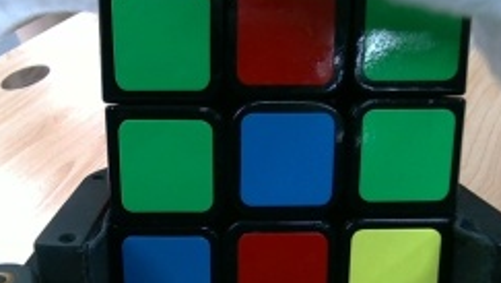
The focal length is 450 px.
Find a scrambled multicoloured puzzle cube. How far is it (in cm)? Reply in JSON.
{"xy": [283, 79], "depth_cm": 7.2}
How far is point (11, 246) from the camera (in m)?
0.254
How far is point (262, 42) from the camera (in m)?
0.071
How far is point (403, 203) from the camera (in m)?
0.075
